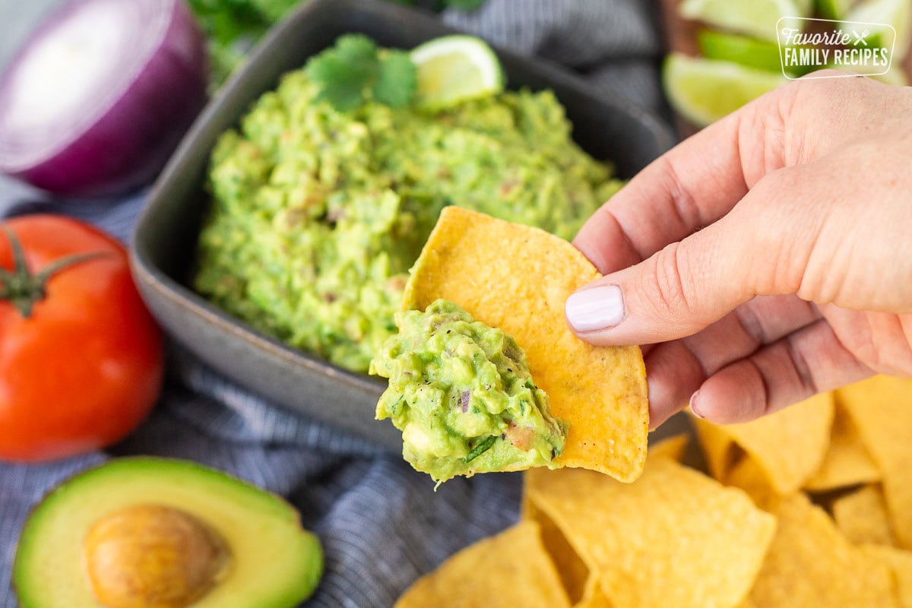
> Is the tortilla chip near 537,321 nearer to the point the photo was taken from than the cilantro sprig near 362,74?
yes
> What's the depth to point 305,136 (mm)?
341 mm
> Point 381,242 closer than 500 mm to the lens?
yes
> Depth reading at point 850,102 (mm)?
266 mm
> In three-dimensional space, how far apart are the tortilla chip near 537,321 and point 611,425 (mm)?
32 mm
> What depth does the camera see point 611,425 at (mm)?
277 mm
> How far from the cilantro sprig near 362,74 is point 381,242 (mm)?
60 mm
